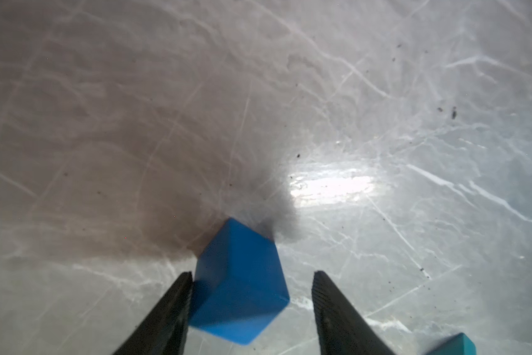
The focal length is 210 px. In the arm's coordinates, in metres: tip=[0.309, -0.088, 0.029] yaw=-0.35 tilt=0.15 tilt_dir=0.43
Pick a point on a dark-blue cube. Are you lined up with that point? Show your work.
Dark-blue cube: pixel (240, 282)
Where the gripper would land: (251, 285)
Gap right in the image ≈ -0.006 m
Gap up in the image ≈ 0.017 m
Image right, in the arm's axes = (cos(yaw), sin(yaw)) = (cos(-0.35), sin(-0.35)) = (0.939, -0.343)
Image up, in the arm's axes = (-sin(yaw), cos(yaw)) = (0.343, 0.939)
Move = gap right · image right + gap up · image up = -0.006 · (0.939, -0.343) + 0.017 · (0.343, 0.939) = (0.000, 0.018) m
Goal = tip + move = (0.309, -0.088) + (0.000, 0.018) = (0.309, -0.070) m
Distance to move = √(0.000² + 0.018²) = 0.018 m
Lined up (within 0.02 m)? 0.018 < 0.02, so yes
